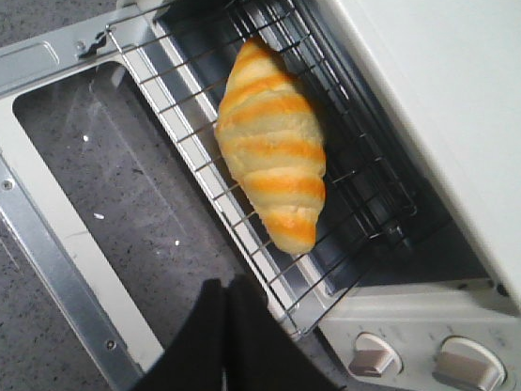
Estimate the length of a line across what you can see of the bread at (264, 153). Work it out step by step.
Actual size ~ 6.6 cm
Opposite edges: (232, 174), (318, 120)
Size in pixels = sqrt((318 - 232)**2 + (174 - 120)**2) = 102 px
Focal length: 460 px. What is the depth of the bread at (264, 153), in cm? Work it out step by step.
Depth = focal length * actual size / size in pixels = 460 * 6.6 / 102 = 29.8 cm
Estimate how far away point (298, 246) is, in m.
0.306
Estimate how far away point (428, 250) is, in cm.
35.3
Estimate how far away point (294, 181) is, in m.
0.294
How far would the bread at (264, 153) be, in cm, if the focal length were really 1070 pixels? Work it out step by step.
Depth = focal length * actual size / size in pixels = 1070 * 6.6 / 102 = 69.2 cm
